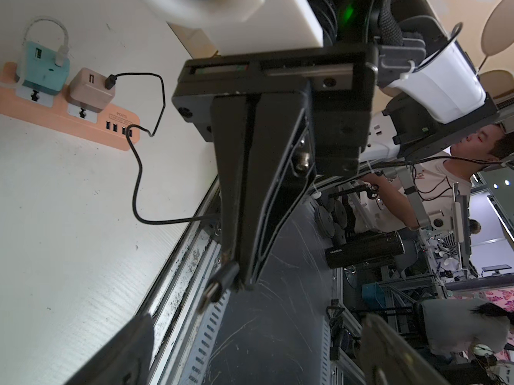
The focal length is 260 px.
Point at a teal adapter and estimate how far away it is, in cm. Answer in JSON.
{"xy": [47, 76], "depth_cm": 28.8}
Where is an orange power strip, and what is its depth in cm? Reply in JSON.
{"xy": [26, 104], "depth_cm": 29.3}
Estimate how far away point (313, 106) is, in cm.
13.8
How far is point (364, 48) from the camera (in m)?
0.120
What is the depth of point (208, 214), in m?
0.483
